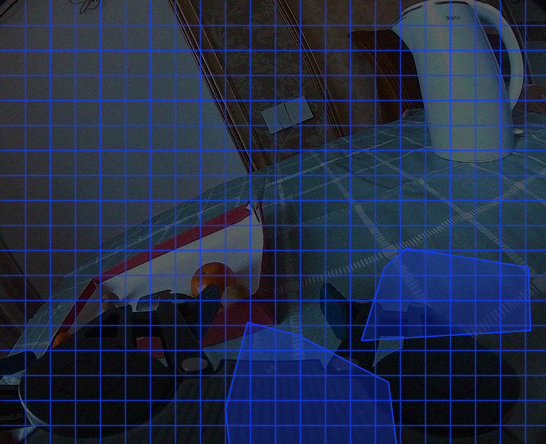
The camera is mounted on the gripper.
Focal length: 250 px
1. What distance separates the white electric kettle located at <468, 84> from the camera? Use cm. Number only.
22.2
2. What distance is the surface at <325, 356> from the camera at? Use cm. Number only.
14.5
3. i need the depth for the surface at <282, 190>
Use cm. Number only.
45.1
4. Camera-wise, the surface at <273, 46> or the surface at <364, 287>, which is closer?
surface at <364, 287>
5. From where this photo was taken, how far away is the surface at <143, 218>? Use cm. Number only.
91.5
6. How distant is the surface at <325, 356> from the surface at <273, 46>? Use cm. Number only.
96.1
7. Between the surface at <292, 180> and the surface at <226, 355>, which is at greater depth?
surface at <292, 180>
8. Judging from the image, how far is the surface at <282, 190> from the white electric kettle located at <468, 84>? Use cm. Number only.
35.0
